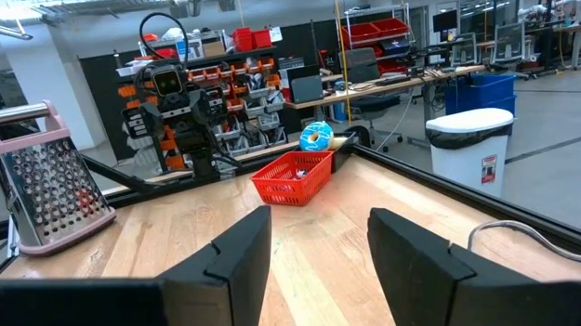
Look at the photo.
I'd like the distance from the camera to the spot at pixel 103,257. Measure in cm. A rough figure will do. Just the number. 41
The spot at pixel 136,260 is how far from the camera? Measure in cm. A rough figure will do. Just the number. 40
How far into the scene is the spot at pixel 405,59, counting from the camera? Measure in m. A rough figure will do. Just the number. 2.97
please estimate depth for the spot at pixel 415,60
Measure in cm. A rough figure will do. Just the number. 292
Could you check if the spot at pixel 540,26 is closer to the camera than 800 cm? yes
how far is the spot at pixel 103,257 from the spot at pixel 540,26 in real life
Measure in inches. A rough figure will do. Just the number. 214
